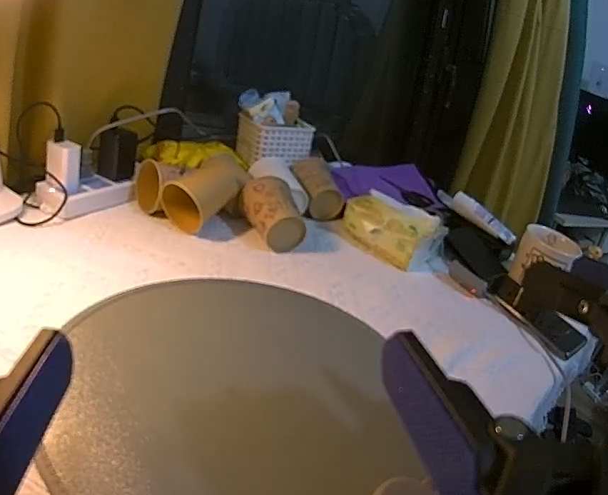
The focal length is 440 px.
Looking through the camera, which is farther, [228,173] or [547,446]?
[228,173]

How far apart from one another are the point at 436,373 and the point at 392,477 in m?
0.224

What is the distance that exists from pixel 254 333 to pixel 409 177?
528 mm

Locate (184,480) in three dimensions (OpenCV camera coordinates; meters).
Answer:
(-0.067, 0.144, 0.234)

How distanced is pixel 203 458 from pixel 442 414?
0.213 meters

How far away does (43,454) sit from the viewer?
0.212m

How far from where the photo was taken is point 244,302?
42.8 cm

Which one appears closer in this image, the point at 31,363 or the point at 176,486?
the point at 31,363

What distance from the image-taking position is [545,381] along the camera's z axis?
43.5 centimetres

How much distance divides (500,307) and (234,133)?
502mm

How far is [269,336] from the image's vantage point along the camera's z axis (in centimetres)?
39.1

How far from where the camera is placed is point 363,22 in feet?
3.609

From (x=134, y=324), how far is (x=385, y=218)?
1.163 feet

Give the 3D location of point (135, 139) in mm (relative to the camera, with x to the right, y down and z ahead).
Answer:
(-230, -150, 560)

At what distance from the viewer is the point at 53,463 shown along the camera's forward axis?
0.209 metres

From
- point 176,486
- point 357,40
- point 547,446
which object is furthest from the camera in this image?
point 357,40

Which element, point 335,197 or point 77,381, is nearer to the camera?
point 77,381

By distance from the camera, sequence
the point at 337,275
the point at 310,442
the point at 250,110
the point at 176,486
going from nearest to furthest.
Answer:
the point at 176,486 → the point at 310,442 → the point at 337,275 → the point at 250,110

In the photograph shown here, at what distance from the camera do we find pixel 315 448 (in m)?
0.286

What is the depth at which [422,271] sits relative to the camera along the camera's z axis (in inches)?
22.78

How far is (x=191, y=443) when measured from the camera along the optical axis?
0.856 ft

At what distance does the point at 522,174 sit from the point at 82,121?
114.5 cm

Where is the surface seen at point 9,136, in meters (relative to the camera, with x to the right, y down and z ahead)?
(-0.369, -0.141, 0.449)
